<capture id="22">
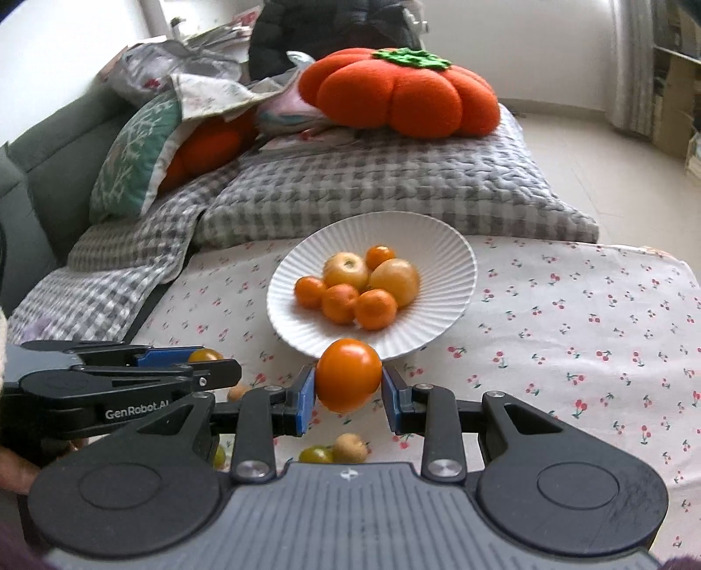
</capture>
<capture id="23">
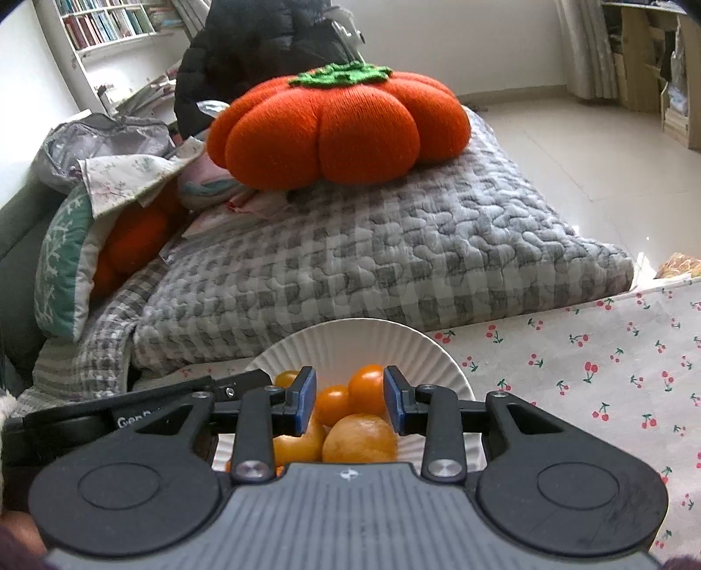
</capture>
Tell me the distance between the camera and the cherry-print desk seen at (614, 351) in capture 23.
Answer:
Approximately 0.197 m.
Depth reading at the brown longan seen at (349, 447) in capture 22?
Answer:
Approximately 0.228 m.
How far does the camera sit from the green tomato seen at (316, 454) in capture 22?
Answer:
Approximately 0.227 m.
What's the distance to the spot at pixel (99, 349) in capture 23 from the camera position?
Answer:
Approximately 0.377 m.
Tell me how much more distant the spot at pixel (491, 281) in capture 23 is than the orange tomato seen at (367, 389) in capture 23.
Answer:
Approximately 0.042 m.
